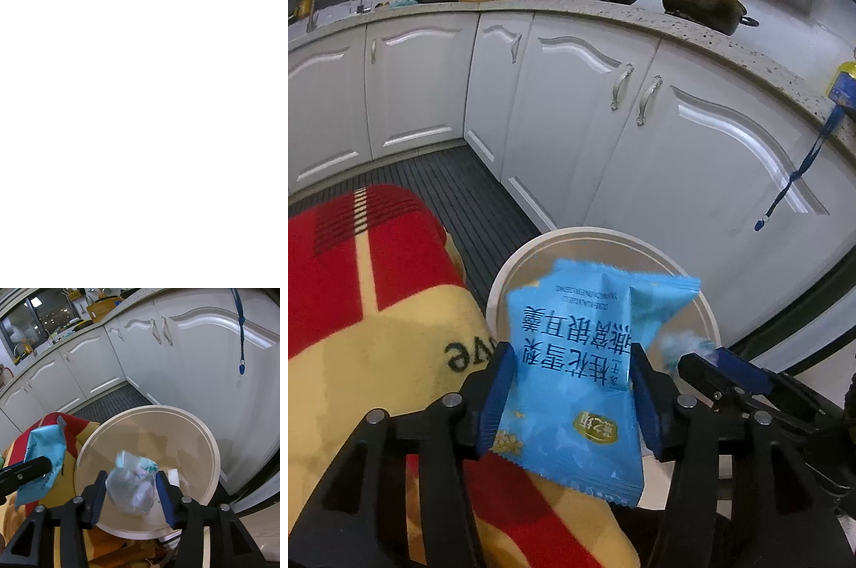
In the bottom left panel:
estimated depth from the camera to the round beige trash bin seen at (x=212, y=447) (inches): 7.6
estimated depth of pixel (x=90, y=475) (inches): 10.1
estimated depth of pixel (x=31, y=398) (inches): 39.3
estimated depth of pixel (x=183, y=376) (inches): 16.9
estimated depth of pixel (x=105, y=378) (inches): 49.9
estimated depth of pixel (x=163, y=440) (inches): 14.0
